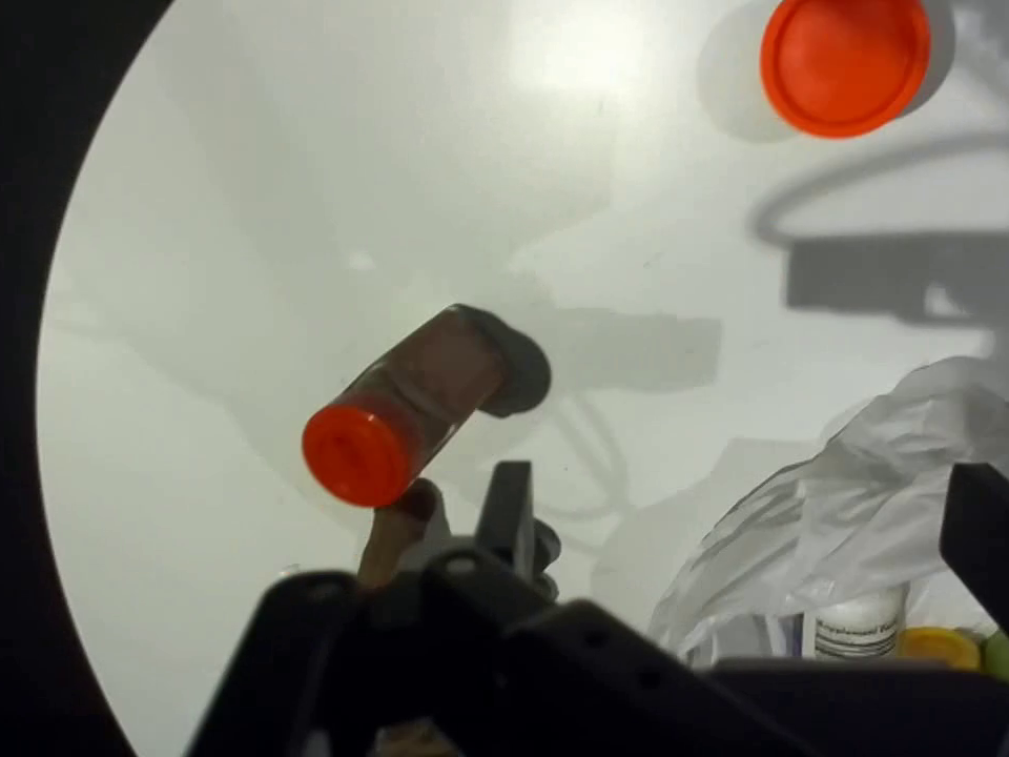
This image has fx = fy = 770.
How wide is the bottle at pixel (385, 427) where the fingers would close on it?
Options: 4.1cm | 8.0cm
4.1cm
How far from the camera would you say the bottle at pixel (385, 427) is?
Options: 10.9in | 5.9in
10.9in
